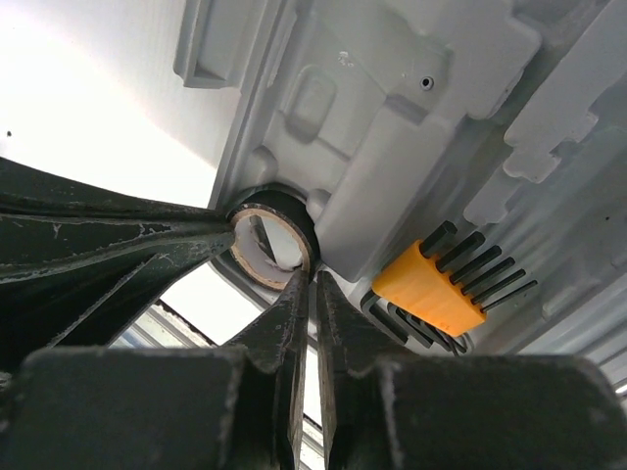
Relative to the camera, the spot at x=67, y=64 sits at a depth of 19.4 centimetres.
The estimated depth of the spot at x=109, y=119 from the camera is 19.6 centimetres.
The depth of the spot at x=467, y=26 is 9.6 centimetres.
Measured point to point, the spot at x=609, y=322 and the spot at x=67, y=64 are 25.3 centimetres apart.
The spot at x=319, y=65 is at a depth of 12.0 centimetres.
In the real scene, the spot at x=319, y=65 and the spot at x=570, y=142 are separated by 7.5 centimetres, point to point.
